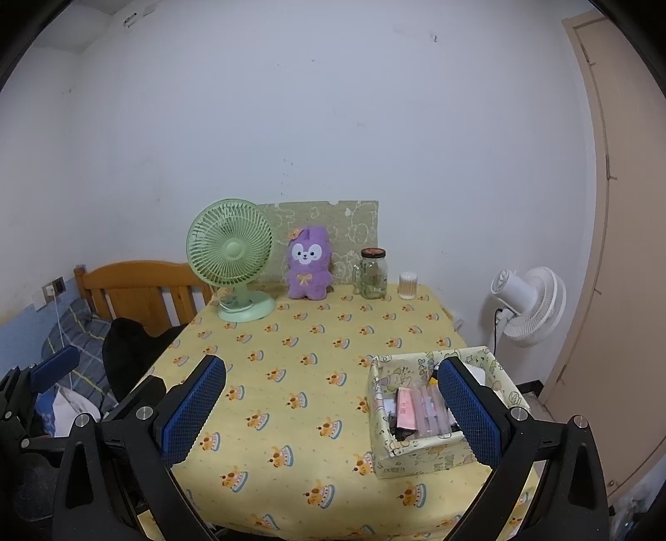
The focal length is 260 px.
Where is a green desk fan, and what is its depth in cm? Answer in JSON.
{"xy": [229, 237], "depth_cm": 54.1}
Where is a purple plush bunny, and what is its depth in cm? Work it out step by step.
Location: (308, 252)
Edge pixels: (309, 227), (309, 298)
Apparent size = 298 - 227 = 71 px
True size ~ 22.0 cm
Depth = focal length * true size / apparent size = 260 * 22.0 / 71 = 80.6 cm
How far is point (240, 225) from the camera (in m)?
0.544
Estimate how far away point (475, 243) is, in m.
0.789
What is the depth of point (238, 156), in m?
0.712
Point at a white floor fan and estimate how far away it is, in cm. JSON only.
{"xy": [533, 295], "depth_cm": 64.8}
